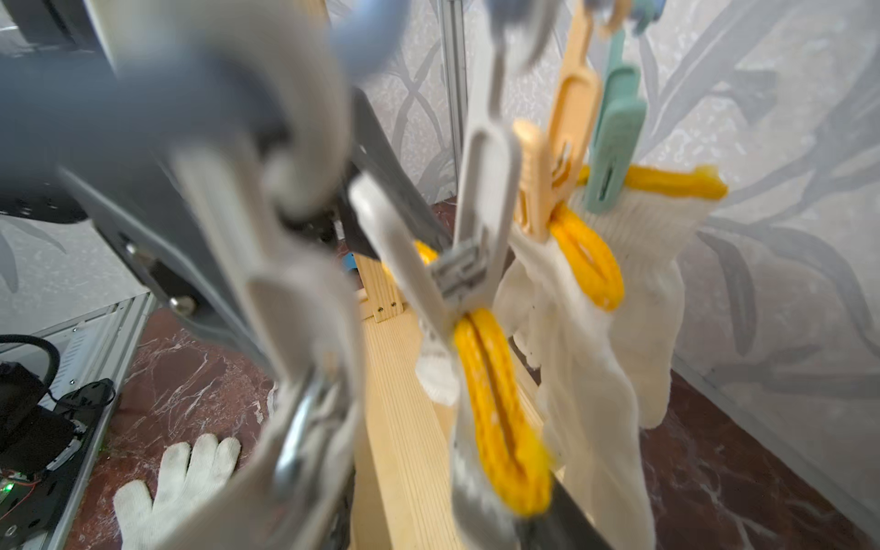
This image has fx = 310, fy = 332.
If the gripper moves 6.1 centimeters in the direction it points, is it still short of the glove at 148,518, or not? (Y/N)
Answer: Y
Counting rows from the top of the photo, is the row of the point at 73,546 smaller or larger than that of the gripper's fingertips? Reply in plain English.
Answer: The row number is larger for the point at 73,546.
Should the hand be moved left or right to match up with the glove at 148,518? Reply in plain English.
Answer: From the hand's current position, the glove at 148,518 is to the left.
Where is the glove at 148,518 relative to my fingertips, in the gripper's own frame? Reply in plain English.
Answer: The fingertips will meet the glove at 148,518 after a gripper-frame move of 31.0 centimeters to the left, 28.4 centimeters down and 12.7 centimeters forward.
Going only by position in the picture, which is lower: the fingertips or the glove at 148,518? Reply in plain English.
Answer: In the picture, the glove at 148,518 appears lower than the fingertips.
